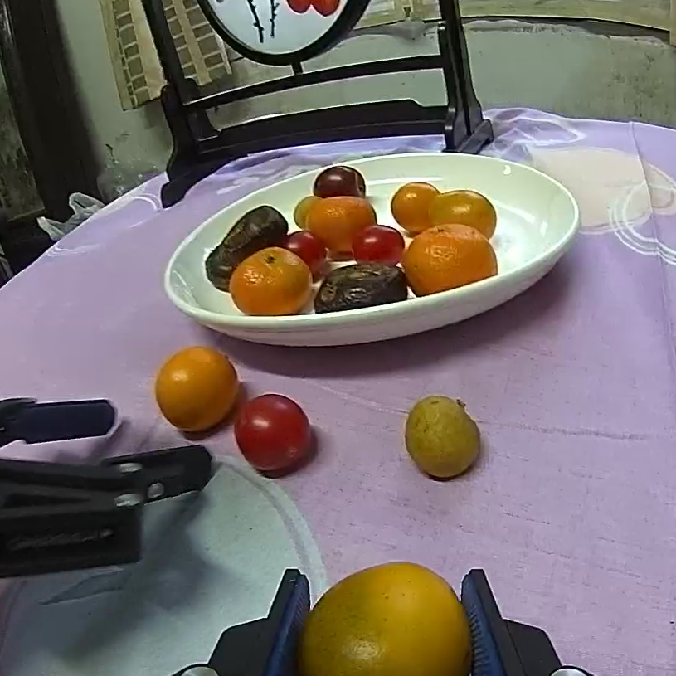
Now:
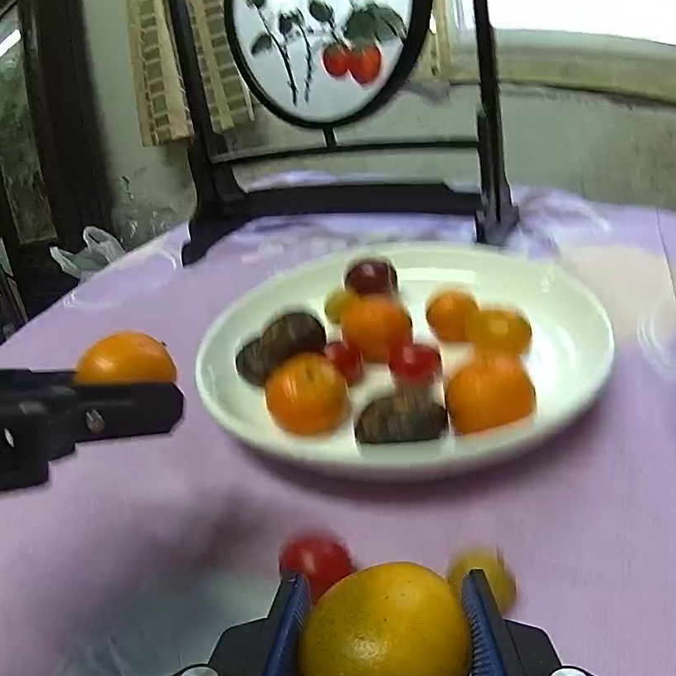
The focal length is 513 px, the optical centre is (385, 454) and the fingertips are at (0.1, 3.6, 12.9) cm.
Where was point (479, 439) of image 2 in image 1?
[439, 299]
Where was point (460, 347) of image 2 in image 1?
[423, 229]
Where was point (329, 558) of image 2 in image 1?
[290, 418]
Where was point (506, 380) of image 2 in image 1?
[465, 246]
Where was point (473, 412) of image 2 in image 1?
[431, 276]
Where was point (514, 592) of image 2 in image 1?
[480, 445]
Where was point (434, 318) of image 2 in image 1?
[398, 209]
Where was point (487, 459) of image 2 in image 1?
[447, 318]
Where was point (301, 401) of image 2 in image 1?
[263, 286]
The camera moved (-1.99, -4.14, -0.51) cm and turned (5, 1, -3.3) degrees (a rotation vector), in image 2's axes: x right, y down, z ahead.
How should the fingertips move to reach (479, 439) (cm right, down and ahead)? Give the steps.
In image 1: (439, 299)
Lens distortion: small
Without the rotation = (439, 299) rotated by (-5, -1, 3.3) degrees = (436, 350)
Disparity in y = 350 - 439 = -89 px
Pixels from centre = 350 - 454 = -104 px
Depth = (focal length * move down - pixels from centre * move ahead) / disparity = (513 * (-4.14) - (-104) * (-0.51)) / (-89) = (-2123.82 - 53.04) / (-89) = -2176.86 / (-89) = 24.5 cm
Right of the camera = (x - centre x) * depth / focal length = (479 - 385) * 24.5 / 513 = 4.5 cm
Down from the camera = (y - centre y) * depth / focal length = (439 - 454) * 24.5 / 513 = -0.7 cm
Offset = (right, down, depth) - fingertips = (4.5, -0.7, 24.5) - (0.1, 3.6, 12.9) = (4.4, -4.3, 11.6) cm
Would closing now pinch that exact spot? no
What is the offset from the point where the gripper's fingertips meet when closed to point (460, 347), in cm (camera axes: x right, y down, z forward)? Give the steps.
In image 1: (423, 229)
Lens distortion: too large to triangulate
Depth ≈ 32.6 cm
Right of the camera ≈ 4.9 cm
Down from the camera ≈ -7.0 cm
Offset = (right, down, depth) - fingertips = (4.9, -7.0, 32.6) - (0.1, 3.6, 12.9) = (4.8, -10.6, 19.7) cm
Would closing now pinch that exact spot? no
